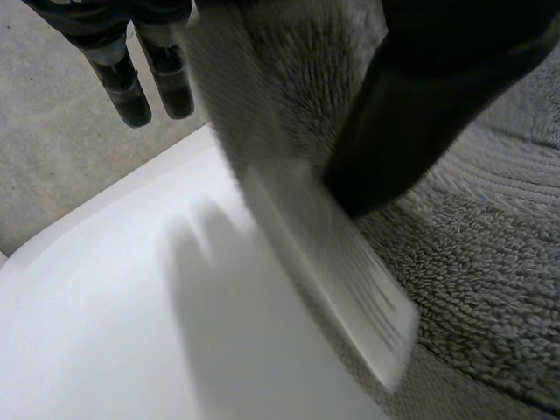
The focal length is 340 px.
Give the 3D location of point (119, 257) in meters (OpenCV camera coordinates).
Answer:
(-0.125, 0.035, 0.264)

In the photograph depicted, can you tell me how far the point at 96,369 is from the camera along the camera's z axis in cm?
17.1

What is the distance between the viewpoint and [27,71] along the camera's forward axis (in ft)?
1.410

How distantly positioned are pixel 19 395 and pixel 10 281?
22.5cm

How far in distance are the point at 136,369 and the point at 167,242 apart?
0.104 metres

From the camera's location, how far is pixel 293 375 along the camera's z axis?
11.8 cm

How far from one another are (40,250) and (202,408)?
382 mm

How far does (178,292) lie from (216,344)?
5.4cm

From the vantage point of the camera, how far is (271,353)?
12.9 cm

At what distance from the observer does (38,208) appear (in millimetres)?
482

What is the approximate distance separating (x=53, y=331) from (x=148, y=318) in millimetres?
91

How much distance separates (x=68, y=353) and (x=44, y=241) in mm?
301

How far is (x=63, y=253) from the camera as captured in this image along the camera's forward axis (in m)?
0.327

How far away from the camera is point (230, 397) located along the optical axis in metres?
0.122

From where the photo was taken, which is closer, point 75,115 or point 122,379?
point 122,379

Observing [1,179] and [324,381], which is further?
[1,179]

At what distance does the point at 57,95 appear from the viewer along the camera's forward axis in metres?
0.450

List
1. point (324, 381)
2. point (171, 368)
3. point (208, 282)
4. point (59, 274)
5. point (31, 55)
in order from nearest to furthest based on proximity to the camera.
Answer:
point (324, 381), point (171, 368), point (208, 282), point (59, 274), point (31, 55)

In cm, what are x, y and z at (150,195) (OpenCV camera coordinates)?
(-12.8, -1.7, 33.9)

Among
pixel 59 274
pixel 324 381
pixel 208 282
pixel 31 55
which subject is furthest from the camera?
pixel 31 55

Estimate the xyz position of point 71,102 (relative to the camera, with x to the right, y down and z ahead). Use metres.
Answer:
(-0.282, -0.148, 0.458)

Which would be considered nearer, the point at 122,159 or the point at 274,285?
the point at 274,285

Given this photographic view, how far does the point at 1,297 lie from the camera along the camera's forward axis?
0.333 m
